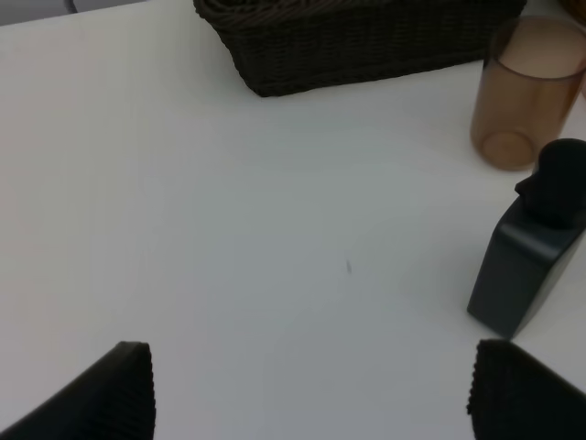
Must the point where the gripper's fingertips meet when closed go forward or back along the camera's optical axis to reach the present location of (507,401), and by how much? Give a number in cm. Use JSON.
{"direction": "back", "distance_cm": 1.8}

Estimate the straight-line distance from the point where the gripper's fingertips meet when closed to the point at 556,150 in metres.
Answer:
0.206

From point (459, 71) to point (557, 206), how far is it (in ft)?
0.906

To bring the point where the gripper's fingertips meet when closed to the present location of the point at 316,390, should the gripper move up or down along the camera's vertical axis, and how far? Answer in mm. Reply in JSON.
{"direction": "down", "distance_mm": 71}

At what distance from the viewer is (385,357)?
349mm

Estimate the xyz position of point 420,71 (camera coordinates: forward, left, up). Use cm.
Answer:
(50.8, -11.1, 13.9)

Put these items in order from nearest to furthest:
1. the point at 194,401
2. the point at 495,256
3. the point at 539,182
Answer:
1. the point at 539,182
2. the point at 495,256
3. the point at 194,401

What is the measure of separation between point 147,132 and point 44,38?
0.577 feet

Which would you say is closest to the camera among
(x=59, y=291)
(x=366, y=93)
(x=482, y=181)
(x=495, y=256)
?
(x=495, y=256)

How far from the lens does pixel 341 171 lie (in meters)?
0.442

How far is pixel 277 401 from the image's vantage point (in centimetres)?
33.5

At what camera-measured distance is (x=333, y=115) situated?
0.481m

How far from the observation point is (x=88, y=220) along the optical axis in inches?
16.45

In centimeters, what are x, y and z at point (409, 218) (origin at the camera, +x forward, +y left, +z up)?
(41.2, -8.3, 0.4)

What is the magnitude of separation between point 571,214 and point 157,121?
1.116 ft

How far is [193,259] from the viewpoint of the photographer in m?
0.396

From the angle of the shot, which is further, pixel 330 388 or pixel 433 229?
pixel 433 229

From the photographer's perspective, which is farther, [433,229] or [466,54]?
[466,54]

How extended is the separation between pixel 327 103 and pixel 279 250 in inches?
6.30

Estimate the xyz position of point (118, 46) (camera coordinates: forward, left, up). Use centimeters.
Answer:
(53.9, 17.3, 17.0)

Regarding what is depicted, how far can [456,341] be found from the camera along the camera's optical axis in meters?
0.353

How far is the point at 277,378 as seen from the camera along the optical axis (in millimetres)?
343

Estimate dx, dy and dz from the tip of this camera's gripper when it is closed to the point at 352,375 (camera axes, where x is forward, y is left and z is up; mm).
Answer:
(219, -30, -63)

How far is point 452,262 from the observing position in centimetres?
38.8

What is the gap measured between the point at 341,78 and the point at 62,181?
249 millimetres

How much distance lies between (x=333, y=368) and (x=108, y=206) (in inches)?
8.31
